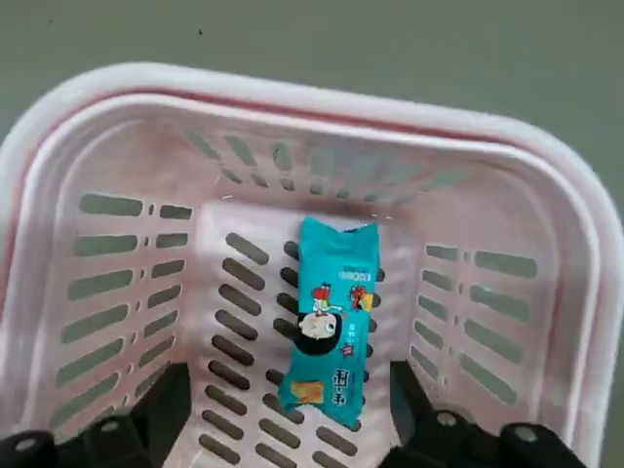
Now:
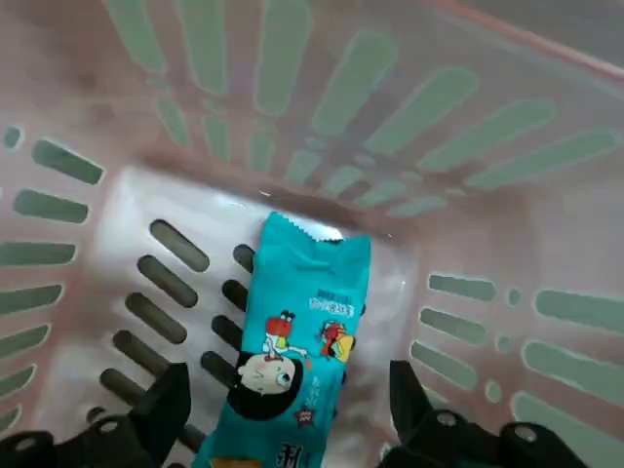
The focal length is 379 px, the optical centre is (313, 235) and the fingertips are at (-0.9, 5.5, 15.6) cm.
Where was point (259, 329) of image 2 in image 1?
[308, 297]
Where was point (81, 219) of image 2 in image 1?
[185, 243]
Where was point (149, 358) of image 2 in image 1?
[240, 326]
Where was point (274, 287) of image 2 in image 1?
[314, 268]
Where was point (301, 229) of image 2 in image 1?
[327, 225]
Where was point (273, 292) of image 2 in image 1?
[314, 272]
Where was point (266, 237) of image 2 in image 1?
[304, 234]
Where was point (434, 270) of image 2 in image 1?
[428, 242]
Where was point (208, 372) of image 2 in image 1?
[279, 332]
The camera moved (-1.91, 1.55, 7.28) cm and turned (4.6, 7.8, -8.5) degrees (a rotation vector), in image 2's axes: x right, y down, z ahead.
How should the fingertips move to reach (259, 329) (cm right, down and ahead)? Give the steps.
In image 1: (308, 297)
Lens distortion: small
Without the rotation = (308, 297) rotated by (-4.6, -7.8, 8.5) degrees = (244, 324)
Shift in x = 244 - 259 = -15 px
Pixels from centre = 244 - 313 = -69 px
Depth = (focal length × move right - pixels from centre × move ahead) / shift = (379 × (-1.91) - (-69) × 7.28) / (-15) = (-723.89 - (-502.32)) / (-15) = -221.57 / (-15) = 14.8 cm
Right of the camera = (x - centre x) × depth / focal length = (259 - 313) × 14.8 / 379 = -2.1 cm
Down from the camera = (y - centre y) × depth / focal length = (329 - 235) × 14.8 / 379 = 3.7 cm
From the fingertips = (right, down, depth) - fingertips = (-2.1, 3.7, 14.8) - (-0.9, 5.5, 15.6) = (-1.2, -1.8, -0.8) cm
Between the fingers? no
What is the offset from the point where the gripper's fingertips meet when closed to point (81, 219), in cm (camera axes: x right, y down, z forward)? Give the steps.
In image 1: (185, 243)
Lens distortion: small
Without the rotation = (185, 243) rotated by (-4.6, -7.8, 8.5) degrees = (122, 251)
Shift in x = 122 - 81 = 41 px
Pixels from centre = 122 - 313 = -191 px
Depth = (focal length × move right - pixels from centre × move ahead) / shift = (379 × (-1.91) - (-191) × 7.28) / 41 = (-723.89 - (-1390.48)) / 41 = 666.59 / 41 = 16.3 cm
Right of the camera = (x - centre x) × depth / focal length = (81 - 313) × 16.3 / 379 = -10.0 cm
Down from the camera = (y - centre y) × depth / focal length = (219 - 235) × 16.3 / 379 = -0.7 cm
From the fingertips = (right, down, depth) - fingertips = (-10.0, -0.7, 16.3) - (-0.9, 5.5, 15.6) = (-9.1, -6.2, 0.7) cm
Between the fingers? no
